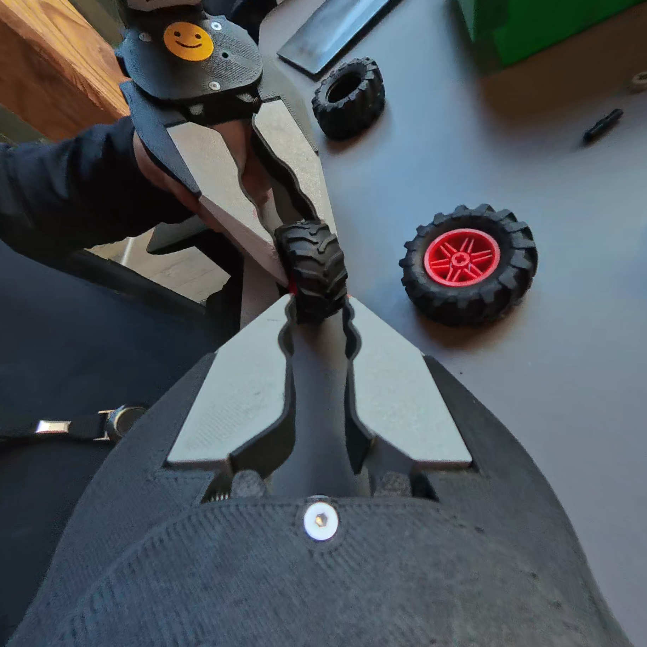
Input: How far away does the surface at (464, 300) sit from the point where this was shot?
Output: 12.0 centimeters
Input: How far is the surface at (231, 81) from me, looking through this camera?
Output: 16.0 centimeters
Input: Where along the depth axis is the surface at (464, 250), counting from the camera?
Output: 13.5 centimeters
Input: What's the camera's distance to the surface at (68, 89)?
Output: 53.3 centimeters
